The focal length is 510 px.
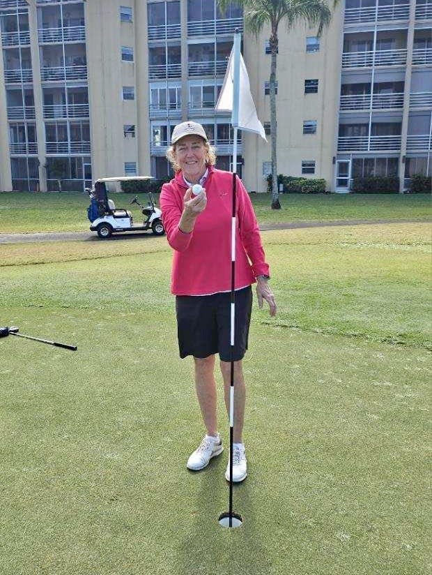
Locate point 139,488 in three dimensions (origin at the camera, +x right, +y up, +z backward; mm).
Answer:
(-440, -1146, -2889)

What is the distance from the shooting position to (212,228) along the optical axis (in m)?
2.92

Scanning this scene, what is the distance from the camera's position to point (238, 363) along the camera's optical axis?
315 cm

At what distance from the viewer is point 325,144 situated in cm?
4078

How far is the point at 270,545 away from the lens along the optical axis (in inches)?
95.1

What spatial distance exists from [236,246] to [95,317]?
157 inches

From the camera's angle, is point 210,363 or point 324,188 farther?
point 324,188

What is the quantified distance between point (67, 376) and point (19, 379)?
1.35ft

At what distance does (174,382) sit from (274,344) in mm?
1407

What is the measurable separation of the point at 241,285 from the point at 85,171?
44.6 meters

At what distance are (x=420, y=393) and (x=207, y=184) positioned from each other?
8.24 ft

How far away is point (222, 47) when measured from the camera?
42250mm

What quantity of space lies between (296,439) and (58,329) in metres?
3.68

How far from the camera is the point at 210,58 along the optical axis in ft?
139

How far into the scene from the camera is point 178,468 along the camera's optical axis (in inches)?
122

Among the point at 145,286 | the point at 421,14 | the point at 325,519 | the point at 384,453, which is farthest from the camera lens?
the point at 421,14

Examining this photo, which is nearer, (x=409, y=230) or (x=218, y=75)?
(x=409, y=230)

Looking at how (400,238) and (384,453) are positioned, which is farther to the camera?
(400,238)

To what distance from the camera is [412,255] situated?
463 inches

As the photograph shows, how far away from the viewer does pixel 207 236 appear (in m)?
2.93

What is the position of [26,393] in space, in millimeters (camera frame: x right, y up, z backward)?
(-1545, -868, -4125)

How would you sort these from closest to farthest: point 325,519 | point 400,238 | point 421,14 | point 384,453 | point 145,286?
point 325,519 < point 384,453 < point 145,286 < point 400,238 < point 421,14

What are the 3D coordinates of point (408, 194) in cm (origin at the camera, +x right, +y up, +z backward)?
(1416, 684, -3712)
